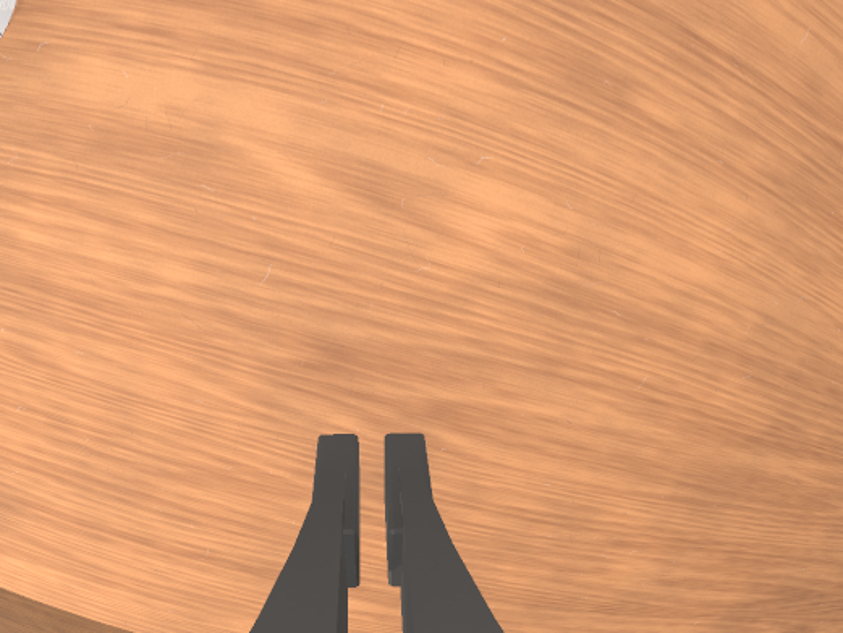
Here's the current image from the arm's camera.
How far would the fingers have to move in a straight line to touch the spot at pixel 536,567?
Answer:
About 21.3 cm straight-line.
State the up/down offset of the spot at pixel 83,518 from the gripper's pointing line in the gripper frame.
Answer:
Around 13.2 cm down, I think.
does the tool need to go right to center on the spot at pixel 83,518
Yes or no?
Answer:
No.
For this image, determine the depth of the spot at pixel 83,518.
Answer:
The camera is 25.6 cm from the spot at pixel 83,518.
